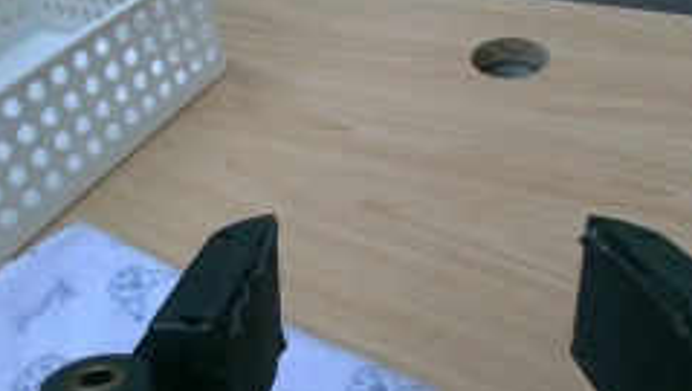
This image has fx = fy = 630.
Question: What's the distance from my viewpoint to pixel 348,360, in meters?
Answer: Roughly 0.222m.

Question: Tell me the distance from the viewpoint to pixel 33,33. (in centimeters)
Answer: 51.1cm, roughly.

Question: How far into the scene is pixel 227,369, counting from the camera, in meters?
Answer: Depth: 0.073m.

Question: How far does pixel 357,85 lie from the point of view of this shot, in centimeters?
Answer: Somewhere near 40.2cm.

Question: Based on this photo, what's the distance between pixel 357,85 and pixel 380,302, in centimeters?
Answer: Approximately 17.4cm.

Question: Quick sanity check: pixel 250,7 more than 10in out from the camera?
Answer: yes

